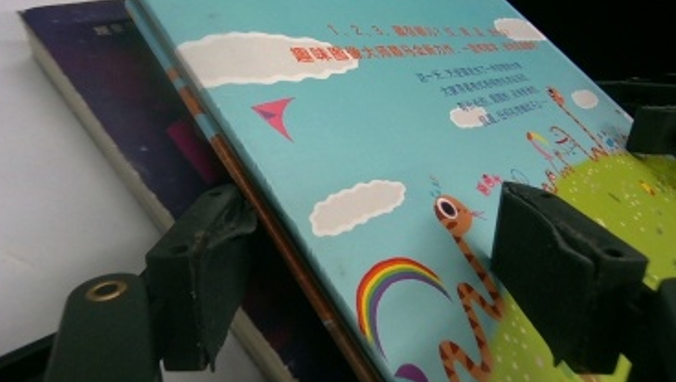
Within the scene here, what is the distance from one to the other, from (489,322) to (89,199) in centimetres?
11.4

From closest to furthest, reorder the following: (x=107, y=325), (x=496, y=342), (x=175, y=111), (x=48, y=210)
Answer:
(x=107, y=325), (x=496, y=342), (x=48, y=210), (x=175, y=111)

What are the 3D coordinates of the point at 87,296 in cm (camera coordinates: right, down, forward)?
(-3.8, 1.6, 6.0)

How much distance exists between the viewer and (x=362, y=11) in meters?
0.168

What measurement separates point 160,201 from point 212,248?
0.051 metres

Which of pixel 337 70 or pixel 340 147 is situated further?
pixel 337 70

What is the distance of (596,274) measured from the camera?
65 millimetres

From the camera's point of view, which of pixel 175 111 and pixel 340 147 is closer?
pixel 340 147

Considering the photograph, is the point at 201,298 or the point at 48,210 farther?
the point at 48,210

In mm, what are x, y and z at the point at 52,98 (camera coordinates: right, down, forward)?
(-95, -31, 131)

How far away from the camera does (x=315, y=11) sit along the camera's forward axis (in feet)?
0.479

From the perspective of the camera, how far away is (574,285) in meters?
0.069

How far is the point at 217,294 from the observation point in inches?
2.86

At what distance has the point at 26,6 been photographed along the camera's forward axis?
14.9 centimetres

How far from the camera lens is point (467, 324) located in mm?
85

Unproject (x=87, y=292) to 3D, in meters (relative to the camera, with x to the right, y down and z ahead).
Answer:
(-0.039, 0.016, 0.061)

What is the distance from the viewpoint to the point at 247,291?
10.7 centimetres

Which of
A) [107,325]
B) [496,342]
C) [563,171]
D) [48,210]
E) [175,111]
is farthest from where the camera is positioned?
[563,171]

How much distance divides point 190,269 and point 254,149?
0.031m

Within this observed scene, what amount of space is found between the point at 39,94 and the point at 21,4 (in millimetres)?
48

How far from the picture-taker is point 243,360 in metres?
0.111

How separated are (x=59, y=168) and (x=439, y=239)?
112 mm
